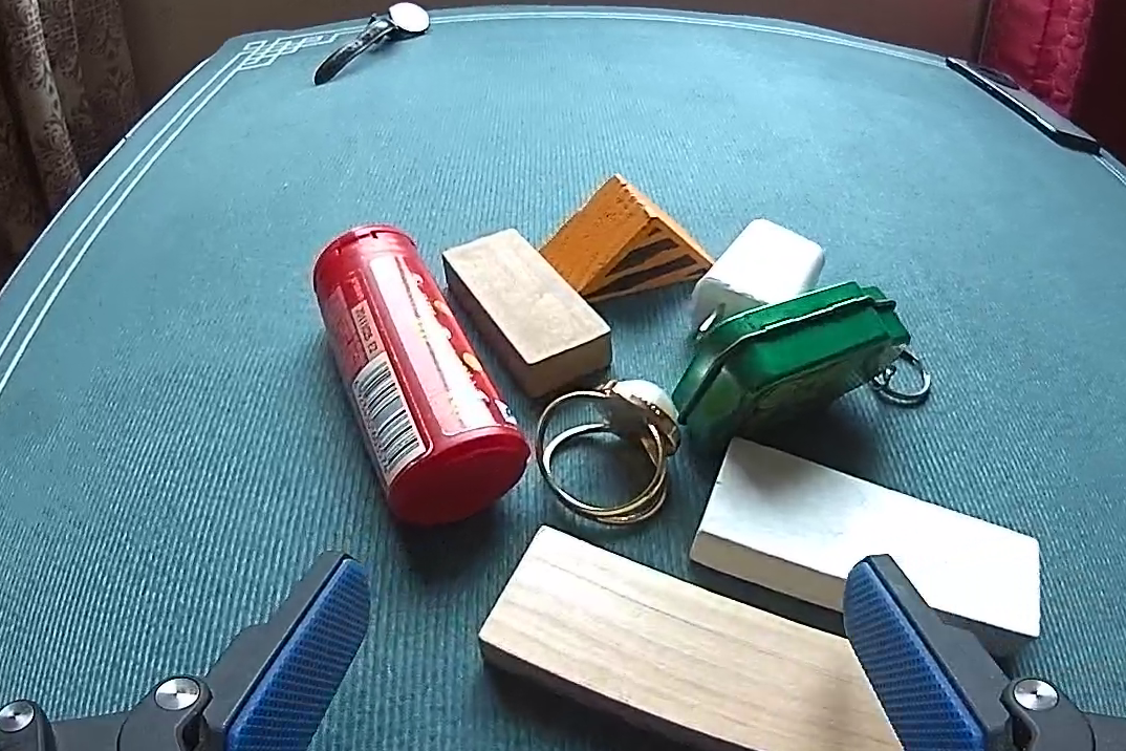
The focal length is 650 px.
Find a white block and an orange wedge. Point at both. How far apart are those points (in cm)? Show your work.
White block: pixel (864, 538), depth ≈ 13.6 cm
Orange wedge: pixel (628, 244), depth ≈ 19.4 cm
Gap in the image plane ≈ 9.3 cm
Depth gap = 19.4 - 13.6 = 5.8 cm
Total distance = sqrt(gap in the image plane^2 + depth gap^2) = sqrt(9.3^2 + 5.8^2) = 11.0 cm
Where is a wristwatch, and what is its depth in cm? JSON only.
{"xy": [382, 35], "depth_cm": 36.6}
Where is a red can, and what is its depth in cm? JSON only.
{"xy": [413, 381], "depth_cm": 14.1}
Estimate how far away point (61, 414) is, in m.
0.158
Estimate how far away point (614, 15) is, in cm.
44.8
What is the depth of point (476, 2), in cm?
59.2
